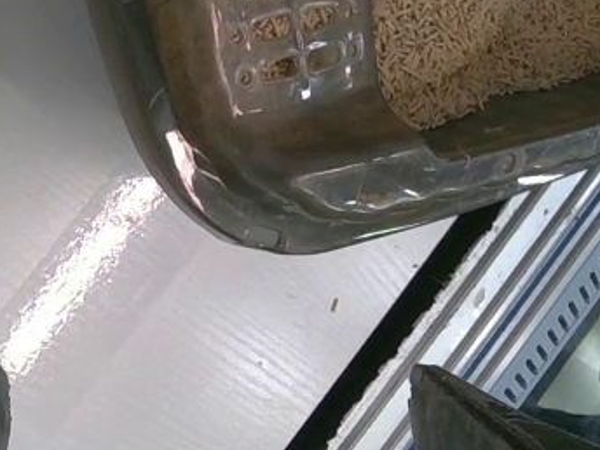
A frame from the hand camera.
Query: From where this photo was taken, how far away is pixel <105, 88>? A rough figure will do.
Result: It's about 22 centimeters away.
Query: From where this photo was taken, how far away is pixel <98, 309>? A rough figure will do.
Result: It's about 24 centimeters away.
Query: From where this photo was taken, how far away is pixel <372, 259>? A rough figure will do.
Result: It's about 32 centimeters away.
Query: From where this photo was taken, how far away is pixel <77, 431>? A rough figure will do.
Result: It's about 25 centimeters away.
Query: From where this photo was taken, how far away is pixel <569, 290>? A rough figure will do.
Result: It's about 43 centimeters away.
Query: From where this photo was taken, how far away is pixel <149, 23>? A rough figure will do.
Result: It's about 16 centimeters away.
